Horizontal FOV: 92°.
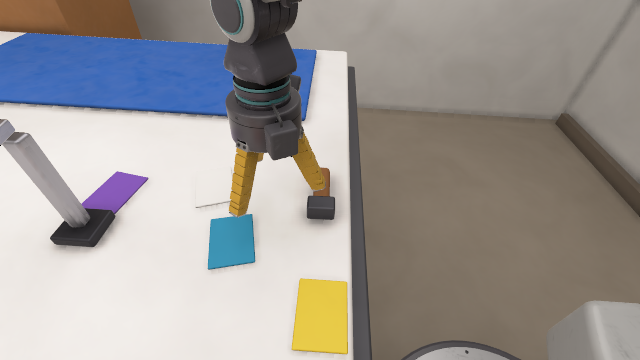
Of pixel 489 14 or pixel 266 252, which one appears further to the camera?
pixel 489 14

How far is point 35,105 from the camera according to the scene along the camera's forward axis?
2.344 ft

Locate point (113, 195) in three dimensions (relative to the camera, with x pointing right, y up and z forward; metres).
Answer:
(-0.344, -0.026, 0.515)

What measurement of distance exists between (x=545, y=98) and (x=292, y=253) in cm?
231.1

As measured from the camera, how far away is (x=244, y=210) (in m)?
0.408

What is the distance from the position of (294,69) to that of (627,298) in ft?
5.244

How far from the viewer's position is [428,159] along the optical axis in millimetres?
1776

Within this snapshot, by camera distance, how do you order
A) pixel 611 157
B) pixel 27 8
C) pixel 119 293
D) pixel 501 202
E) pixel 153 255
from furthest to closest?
pixel 611 157 → pixel 501 202 → pixel 27 8 → pixel 153 255 → pixel 119 293

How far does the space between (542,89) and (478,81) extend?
1.396 feet

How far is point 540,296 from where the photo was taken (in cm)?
118.7

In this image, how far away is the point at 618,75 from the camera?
1.724 metres

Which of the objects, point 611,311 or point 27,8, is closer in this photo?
point 611,311

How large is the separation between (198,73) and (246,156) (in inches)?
23.18

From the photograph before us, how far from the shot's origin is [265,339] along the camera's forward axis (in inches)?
14.31

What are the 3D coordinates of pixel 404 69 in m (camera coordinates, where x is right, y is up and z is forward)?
(0.539, 0.705, 1.971)

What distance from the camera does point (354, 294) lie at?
0.461 m

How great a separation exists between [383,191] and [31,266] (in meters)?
1.358

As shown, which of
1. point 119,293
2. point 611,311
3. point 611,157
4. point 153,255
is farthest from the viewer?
point 611,157

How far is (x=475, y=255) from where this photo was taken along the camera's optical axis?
1.312 m

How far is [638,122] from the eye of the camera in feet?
5.235

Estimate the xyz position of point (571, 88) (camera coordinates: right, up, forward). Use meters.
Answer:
(1.624, 0.591, 1.993)

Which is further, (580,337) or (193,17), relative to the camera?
(193,17)

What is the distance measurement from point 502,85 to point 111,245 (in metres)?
2.268
